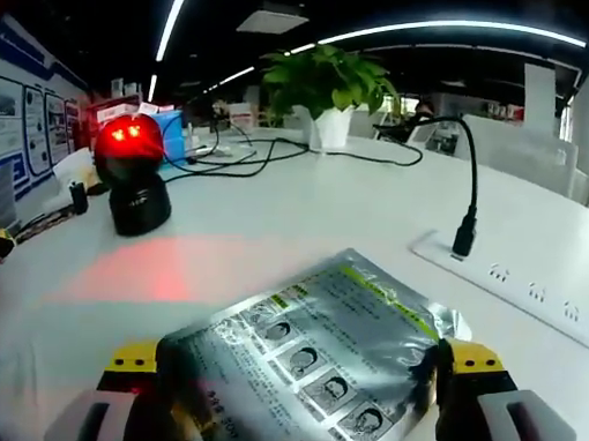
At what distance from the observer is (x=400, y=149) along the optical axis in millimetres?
680

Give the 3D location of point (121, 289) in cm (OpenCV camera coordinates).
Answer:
(-14.4, 5.5, 15.9)

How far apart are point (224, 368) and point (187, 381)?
21mm

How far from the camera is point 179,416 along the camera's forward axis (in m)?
0.071

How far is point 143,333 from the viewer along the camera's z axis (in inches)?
4.84

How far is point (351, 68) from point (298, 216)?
45.4 centimetres

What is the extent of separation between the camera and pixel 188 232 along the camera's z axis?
243 mm

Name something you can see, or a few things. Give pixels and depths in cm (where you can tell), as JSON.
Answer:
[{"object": "potted plant", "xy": [328, 97], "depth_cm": 55.4}, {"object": "white table", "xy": [276, 230], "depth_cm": 24.0}, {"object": "white power strip", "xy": [530, 301]}, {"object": "black scanner", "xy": [136, 166], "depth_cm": 22.4}, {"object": "black gooseneck cable", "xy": [467, 228]}, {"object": "silver foil sheet pack", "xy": [304, 375], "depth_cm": 9.8}]

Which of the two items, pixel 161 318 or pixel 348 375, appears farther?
pixel 161 318

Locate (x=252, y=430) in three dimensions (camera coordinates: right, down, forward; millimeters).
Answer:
(-20, 86, 73)

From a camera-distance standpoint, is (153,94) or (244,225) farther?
(153,94)

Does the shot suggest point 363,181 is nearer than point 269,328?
No

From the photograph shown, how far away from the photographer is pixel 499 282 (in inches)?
5.54

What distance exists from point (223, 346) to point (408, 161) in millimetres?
558

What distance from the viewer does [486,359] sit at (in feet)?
0.199

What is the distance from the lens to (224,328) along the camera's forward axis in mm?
127

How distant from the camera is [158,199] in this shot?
0.837 feet

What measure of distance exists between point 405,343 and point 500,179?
552 millimetres
